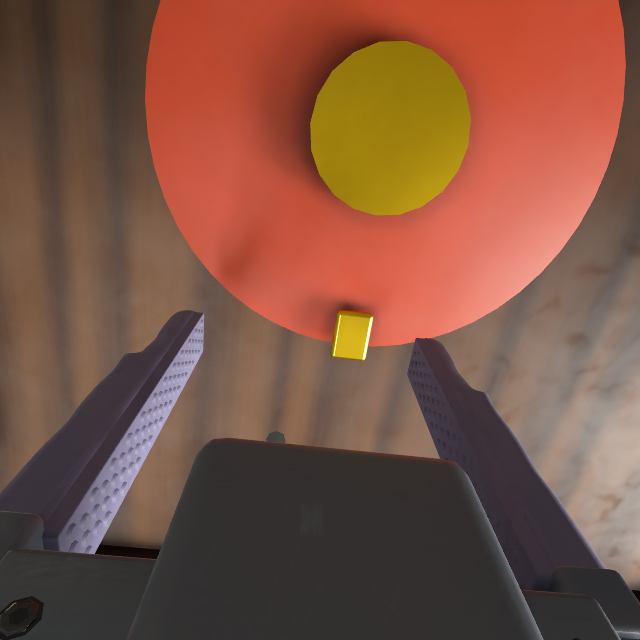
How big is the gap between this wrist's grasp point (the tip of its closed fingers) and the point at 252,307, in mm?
38

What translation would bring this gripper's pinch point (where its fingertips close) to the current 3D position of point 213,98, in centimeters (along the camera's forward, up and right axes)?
(-1.3, 8.9, -3.4)

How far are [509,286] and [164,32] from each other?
6.53 inches

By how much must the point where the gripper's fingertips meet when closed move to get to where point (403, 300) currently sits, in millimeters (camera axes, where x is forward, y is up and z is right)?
(18, 18, 40)

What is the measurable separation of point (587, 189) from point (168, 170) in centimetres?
16.6

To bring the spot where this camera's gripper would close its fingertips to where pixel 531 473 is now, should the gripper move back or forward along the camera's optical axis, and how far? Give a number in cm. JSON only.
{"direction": "back", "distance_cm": 6.8}

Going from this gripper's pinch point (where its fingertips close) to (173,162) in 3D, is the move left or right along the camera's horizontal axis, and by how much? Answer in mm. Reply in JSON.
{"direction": "left", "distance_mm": 52}

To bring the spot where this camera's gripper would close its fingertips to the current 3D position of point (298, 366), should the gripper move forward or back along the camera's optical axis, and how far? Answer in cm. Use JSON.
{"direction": "forward", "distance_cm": 12.3}

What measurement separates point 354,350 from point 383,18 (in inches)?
4.86

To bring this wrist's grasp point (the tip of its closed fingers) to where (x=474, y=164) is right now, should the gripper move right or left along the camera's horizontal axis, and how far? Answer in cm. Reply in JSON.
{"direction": "right", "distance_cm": 6.3}

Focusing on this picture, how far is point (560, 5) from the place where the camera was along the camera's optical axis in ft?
0.480

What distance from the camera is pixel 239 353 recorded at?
0.287 m

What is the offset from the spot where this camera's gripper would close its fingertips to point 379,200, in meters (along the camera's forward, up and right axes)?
(-0.010, 0.054, 0.026)

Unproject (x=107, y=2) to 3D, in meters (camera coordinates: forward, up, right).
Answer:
(0.213, 0.157, -0.105)

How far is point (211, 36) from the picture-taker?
0.149 meters

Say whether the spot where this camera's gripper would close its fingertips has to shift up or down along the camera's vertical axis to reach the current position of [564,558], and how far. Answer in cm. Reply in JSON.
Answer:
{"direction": "down", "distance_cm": 3.4}

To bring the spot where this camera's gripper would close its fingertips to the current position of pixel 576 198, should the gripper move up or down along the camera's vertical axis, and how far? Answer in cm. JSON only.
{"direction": "up", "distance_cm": 5.8}

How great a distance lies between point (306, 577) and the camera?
3.4cm

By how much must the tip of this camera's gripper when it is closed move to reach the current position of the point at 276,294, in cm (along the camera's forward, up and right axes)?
(1.8, 2.1, -1.5)

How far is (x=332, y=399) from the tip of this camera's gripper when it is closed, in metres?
0.142
